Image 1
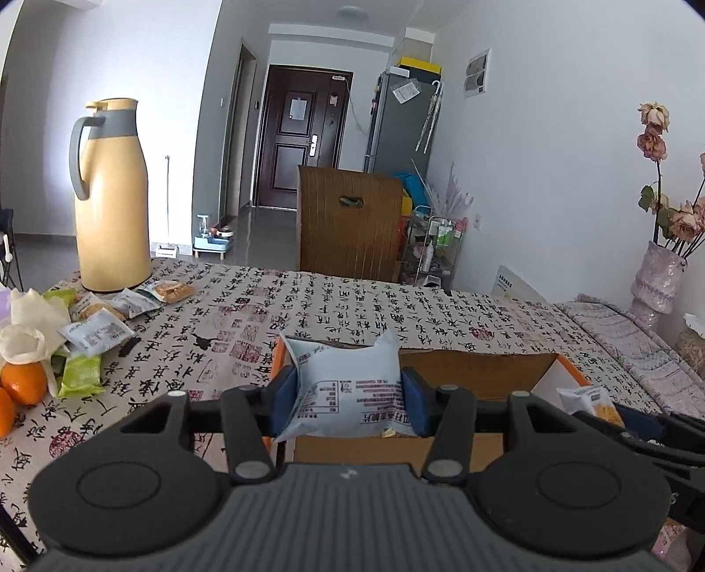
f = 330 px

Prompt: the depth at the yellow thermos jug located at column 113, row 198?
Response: Roughly 0.392 meters from the viewpoint.

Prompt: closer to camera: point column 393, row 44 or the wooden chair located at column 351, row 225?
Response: The wooden chair located at column 351, row 225, it seems.

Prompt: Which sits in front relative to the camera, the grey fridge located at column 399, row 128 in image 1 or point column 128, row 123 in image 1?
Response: That's point column 128, row 123 in image 1.

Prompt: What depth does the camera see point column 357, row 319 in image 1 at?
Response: Approximately 0.500 meters.

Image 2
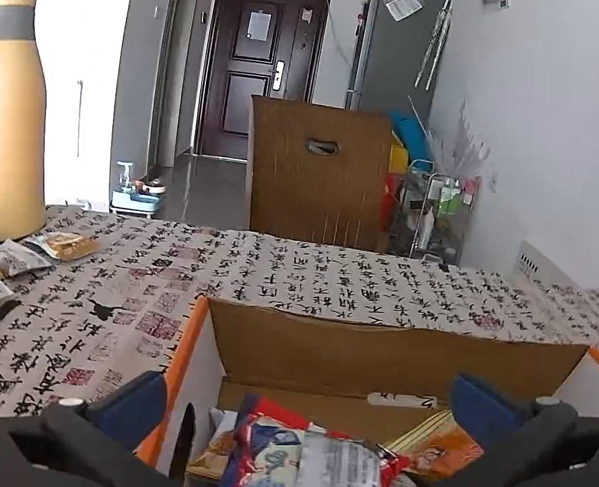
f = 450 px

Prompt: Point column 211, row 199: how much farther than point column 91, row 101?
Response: 0.845 meters.

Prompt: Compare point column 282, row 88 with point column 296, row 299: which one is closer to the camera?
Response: point column 296, row 299

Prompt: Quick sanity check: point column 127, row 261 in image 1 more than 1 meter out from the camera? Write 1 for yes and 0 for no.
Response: 0

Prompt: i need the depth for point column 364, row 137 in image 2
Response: Roughly 1.181 meters from the viewpoint.

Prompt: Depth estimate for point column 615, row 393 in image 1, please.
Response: 0.382 meters from the camera.

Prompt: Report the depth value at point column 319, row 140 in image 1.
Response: Roughly 4.276 meters.

